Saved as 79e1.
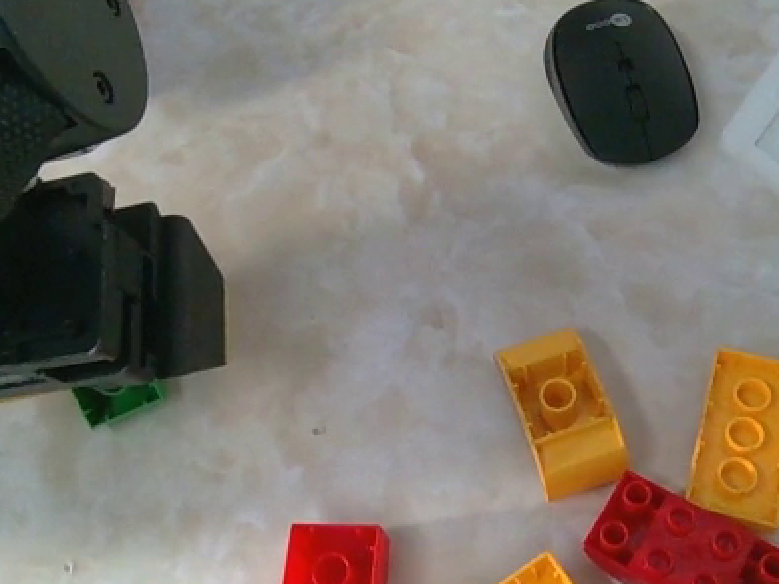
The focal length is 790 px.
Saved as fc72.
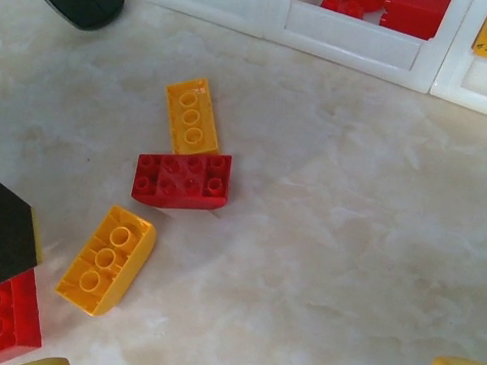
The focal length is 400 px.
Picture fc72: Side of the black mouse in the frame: left.
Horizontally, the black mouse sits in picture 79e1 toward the right.
